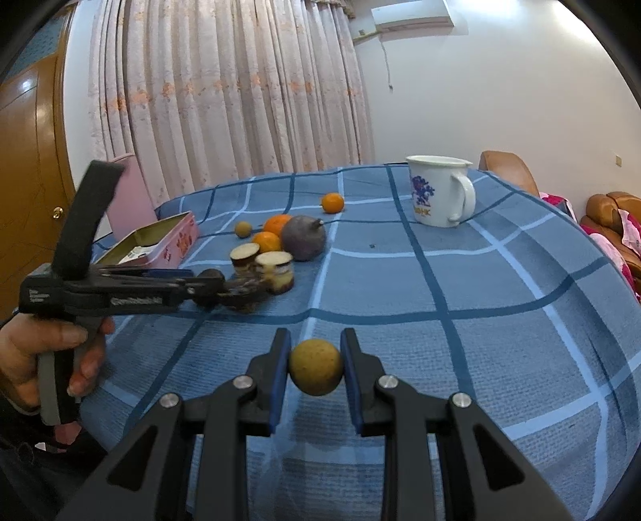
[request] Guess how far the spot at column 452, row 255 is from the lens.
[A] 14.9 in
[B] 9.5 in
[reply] [B] 9.5 in
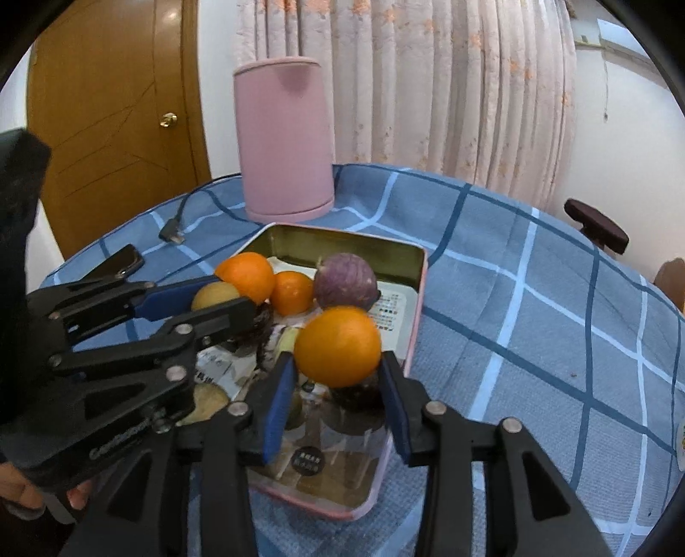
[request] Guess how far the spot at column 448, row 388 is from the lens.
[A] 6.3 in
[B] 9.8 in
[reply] [A] 6.3 in
